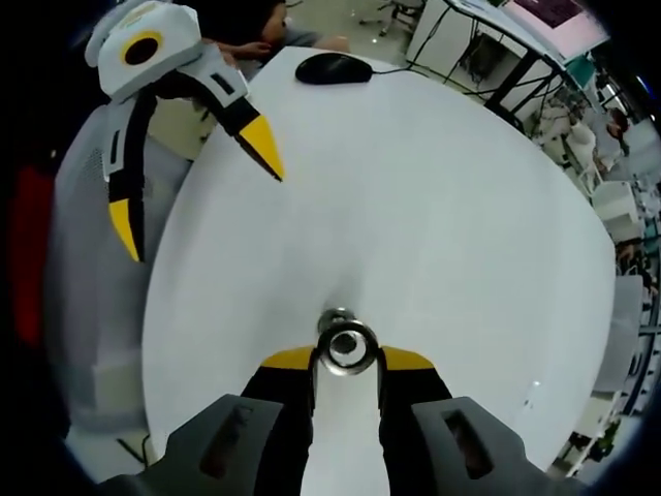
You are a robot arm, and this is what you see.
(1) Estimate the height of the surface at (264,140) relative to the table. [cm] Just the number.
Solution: 9.3
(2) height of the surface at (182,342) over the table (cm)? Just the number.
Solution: 0.0
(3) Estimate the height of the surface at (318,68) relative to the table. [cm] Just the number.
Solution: 2.6
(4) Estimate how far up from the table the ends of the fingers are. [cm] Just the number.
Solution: 8.2
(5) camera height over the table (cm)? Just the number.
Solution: 21.5
